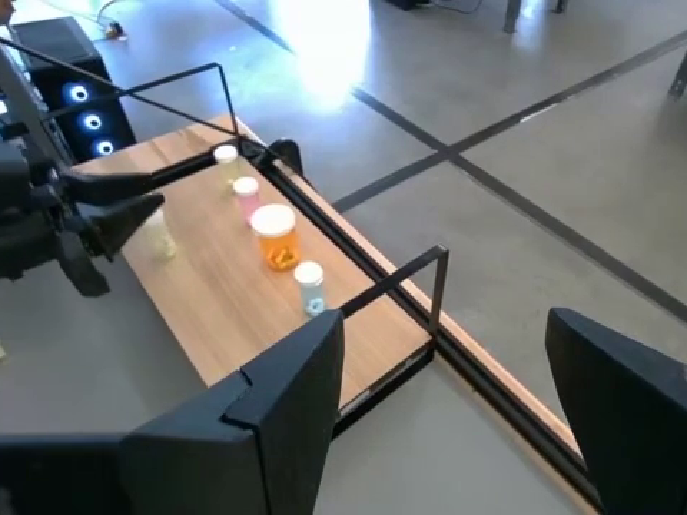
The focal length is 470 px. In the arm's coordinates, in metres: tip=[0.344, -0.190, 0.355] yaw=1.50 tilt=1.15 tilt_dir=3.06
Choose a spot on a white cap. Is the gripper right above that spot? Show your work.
White cap: pixel (274, 216)
Going straight down, the gripper lands: below the image
Gap right in the image: about -0.155 m
Gap up in the image: about 0.315 m
Image right, in the arm's axes = (cos(yaw), sin(yaw)) = (cos(1.50), sin(1.50)) = (0.071, 0.997)
Image up, in the arm's axes = (-sin(yaw), cos(yaw)) = (-0.997, 0.071)
Move = gap right * image right + gap up * image up = -0.155 * (0.071, 0.997) + 0.315 * (-0.997, 0.071) = (-0.325, -0.132) m
Goal = tip + move = (0.344, -0.190) + (-0.325, -0.132) = (0.019, -0.322) m
Distance to move = sqrt((-0.325)^2 + (-0.132)^2) = 0.351 m
Lined up (within 0.02 m)? 0.351 >= 0.02, so no
